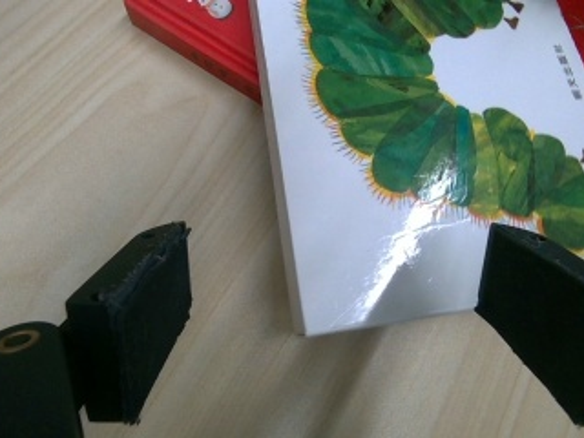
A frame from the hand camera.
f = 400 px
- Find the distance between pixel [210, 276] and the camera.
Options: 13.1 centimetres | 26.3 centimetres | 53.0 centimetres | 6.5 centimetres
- 13.1 centimetres
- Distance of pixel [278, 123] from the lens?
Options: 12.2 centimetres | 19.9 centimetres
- 12.2 centimetres
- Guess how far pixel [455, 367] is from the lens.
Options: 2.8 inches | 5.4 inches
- 5.4 inches
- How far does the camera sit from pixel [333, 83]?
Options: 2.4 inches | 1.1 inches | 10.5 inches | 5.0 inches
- 5.0 inches
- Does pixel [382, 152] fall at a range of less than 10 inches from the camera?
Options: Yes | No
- Yes
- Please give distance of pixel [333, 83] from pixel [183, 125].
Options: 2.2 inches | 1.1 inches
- 2.2 inches
